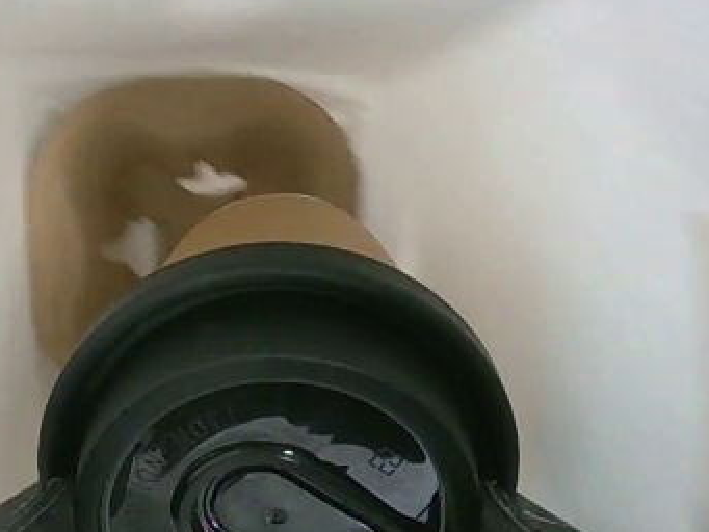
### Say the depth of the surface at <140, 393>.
approximately 0.121 m

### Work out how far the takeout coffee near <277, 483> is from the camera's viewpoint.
approximately 0.133 m

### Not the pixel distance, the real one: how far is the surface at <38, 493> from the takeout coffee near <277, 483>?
approximately 0.039 m

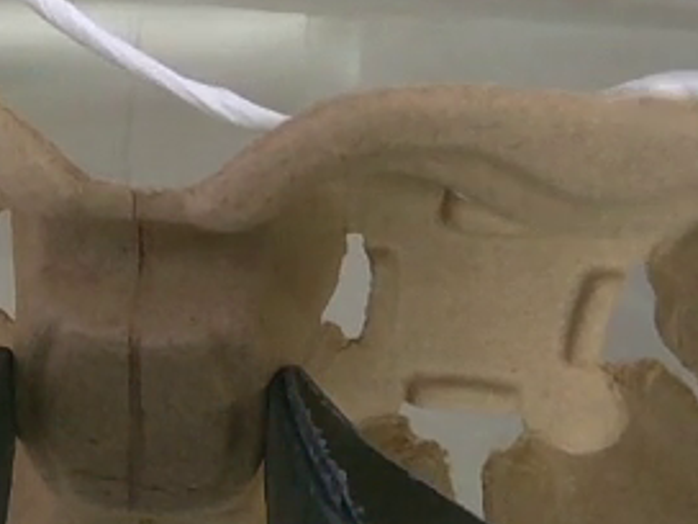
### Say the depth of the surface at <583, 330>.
approximately 0.169 m

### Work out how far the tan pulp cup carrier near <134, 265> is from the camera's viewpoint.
approximately 0.132 m

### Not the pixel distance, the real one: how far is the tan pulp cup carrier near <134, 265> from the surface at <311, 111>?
approximately 0.032 m

